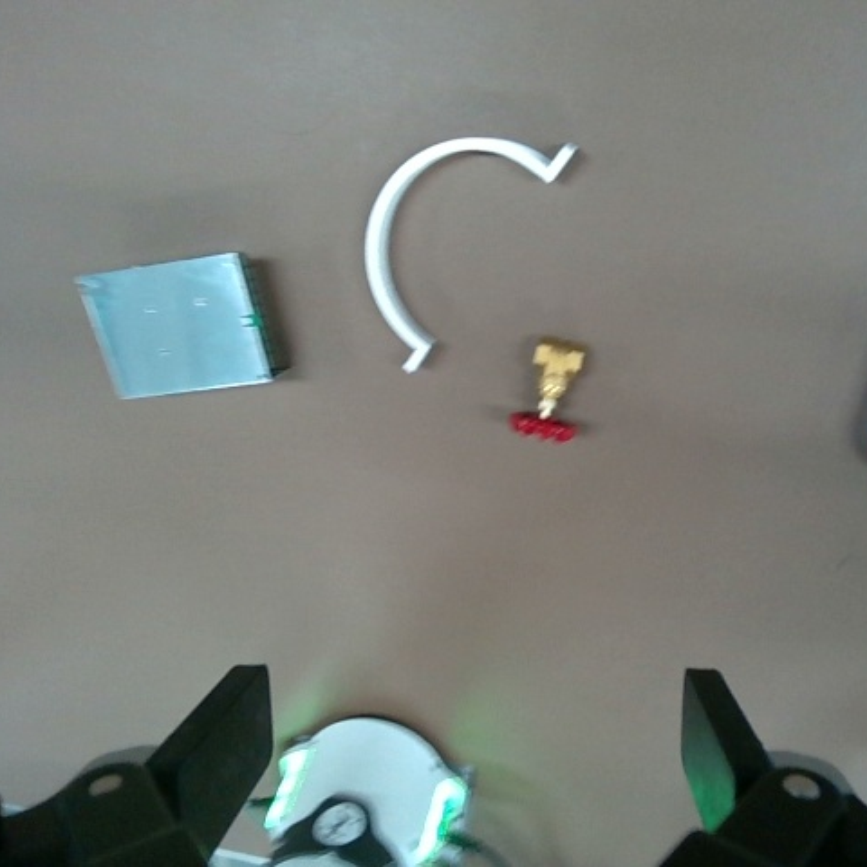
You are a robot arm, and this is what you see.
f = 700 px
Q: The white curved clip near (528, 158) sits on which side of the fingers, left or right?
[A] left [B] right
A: B
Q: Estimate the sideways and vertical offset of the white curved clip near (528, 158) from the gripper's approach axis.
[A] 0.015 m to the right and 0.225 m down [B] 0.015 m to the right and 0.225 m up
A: B
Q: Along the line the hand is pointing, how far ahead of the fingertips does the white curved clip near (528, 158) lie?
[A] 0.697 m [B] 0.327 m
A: B
